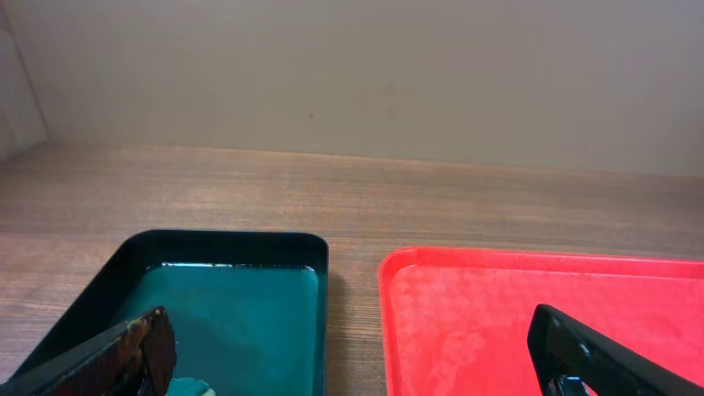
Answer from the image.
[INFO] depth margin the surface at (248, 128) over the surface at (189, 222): 7.2 inches
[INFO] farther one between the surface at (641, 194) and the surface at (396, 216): the surface at (641, 194)
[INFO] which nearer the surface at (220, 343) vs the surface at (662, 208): the surface at (220, 343)
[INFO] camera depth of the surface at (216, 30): 20.8 inches
